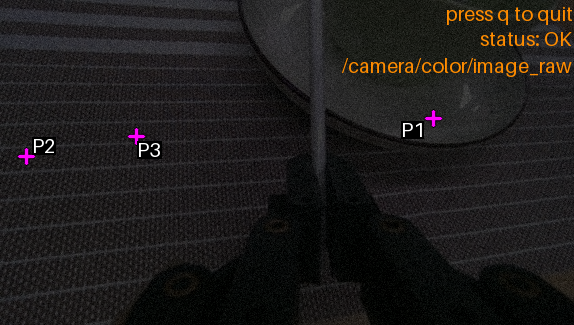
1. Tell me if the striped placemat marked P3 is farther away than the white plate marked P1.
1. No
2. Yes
1
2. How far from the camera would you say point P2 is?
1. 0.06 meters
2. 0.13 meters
2
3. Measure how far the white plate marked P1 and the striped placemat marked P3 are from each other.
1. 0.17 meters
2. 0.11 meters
1
